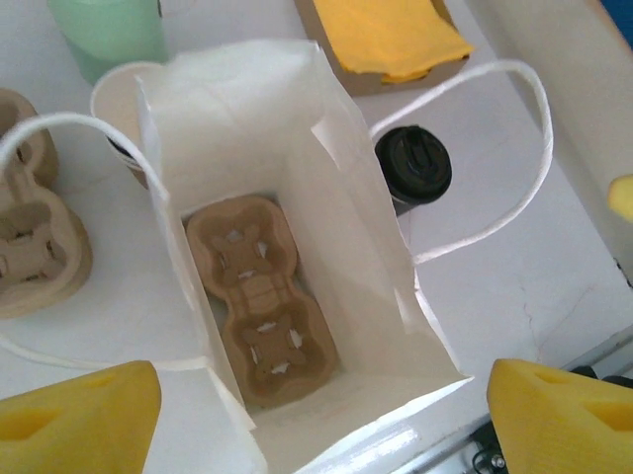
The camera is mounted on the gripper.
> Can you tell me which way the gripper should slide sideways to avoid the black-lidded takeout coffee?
left
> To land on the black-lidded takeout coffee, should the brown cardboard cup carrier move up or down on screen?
up
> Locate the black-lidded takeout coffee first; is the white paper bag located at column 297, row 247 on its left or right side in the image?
left
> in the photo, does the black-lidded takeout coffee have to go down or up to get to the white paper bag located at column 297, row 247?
down
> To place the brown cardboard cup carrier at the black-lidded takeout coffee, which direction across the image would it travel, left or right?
right
